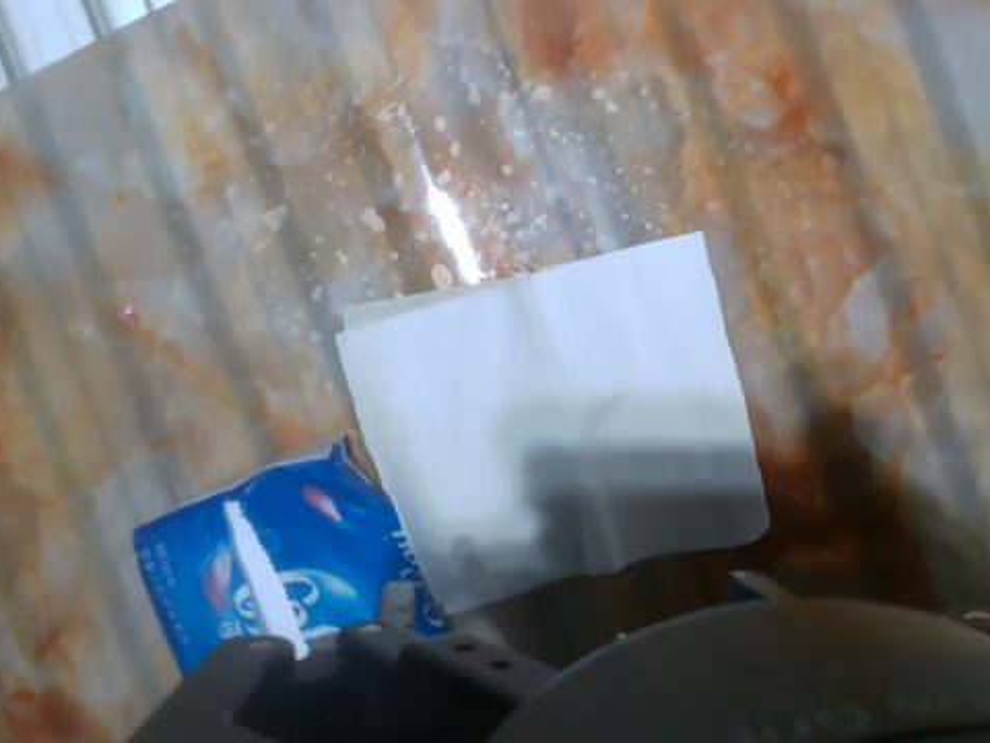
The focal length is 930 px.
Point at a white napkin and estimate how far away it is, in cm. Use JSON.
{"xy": [551, 403], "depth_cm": 40.3}
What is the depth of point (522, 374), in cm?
40.4
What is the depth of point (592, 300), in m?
0.400
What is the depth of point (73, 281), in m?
0.422
